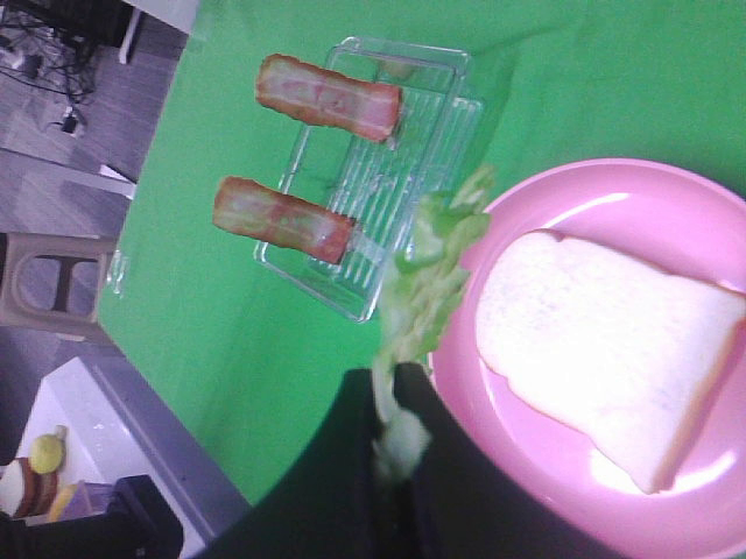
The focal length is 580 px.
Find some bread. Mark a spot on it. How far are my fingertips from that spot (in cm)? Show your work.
Where the fingertips would meet: at (374, 409), depth: about 12.0 cm
Bread: at (614, 344), depth: about 30.9 cm
Ahead = object depth - fingertip depth = 30.9 - 12.0 = 18.9 cm
Right of the fingertips: about 12.7 cm
Down from the fingertips: about 1.4 cm
Distance = sqrt(ahead^2 + right^2 + down^2) = sqrt(18.9^2 + 12.7^2 + 1.4^2) = 22.8 cm
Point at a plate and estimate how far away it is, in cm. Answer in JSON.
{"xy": [651, 210], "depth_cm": 32.6}
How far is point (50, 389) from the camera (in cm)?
133.0
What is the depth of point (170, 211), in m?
0.68
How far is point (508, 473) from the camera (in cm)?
34.4
